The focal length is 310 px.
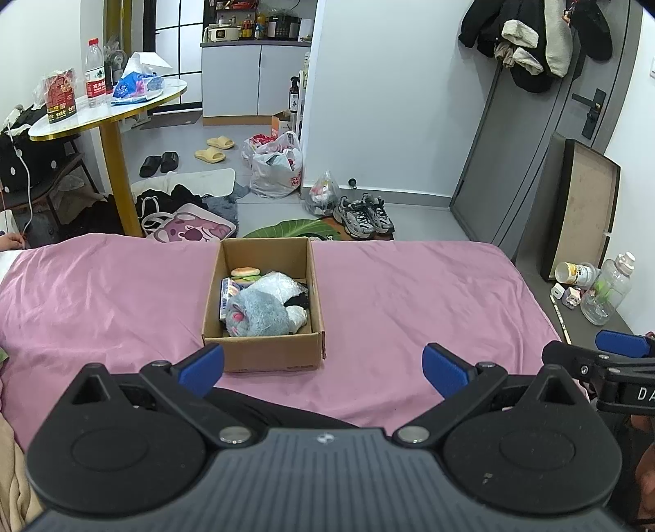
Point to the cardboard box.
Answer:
(266, 352)

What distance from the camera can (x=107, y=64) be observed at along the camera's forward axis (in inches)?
25.00

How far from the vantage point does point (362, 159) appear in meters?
1.497

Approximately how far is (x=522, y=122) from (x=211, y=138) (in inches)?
82.39

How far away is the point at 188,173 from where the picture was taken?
5.364ft

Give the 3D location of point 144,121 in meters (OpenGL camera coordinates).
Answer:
(-1.770, 1.498, -2.336)

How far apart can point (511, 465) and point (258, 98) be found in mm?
2679

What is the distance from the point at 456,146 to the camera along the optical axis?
1463 millimetres

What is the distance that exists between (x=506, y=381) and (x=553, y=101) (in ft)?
4.538

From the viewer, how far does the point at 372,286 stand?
576 millimetres

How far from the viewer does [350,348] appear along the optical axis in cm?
47.2

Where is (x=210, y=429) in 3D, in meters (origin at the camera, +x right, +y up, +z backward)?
(-0.027, -0.037, -0.061)

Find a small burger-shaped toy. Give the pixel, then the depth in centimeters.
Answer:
[246,272], 49.0 centimeters

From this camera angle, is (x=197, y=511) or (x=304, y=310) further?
(x=304, y=310)

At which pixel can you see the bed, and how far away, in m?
[409,295], 0.566 m

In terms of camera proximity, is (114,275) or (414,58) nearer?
(114,275)

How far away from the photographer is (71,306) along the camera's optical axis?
438 millimetres

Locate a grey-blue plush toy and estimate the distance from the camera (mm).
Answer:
(258,315), 395 mm

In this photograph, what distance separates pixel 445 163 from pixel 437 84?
470mm

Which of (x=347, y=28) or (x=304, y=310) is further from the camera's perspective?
(x=347, y=28)

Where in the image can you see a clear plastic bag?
[278, 285]

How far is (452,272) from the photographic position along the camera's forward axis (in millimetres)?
618
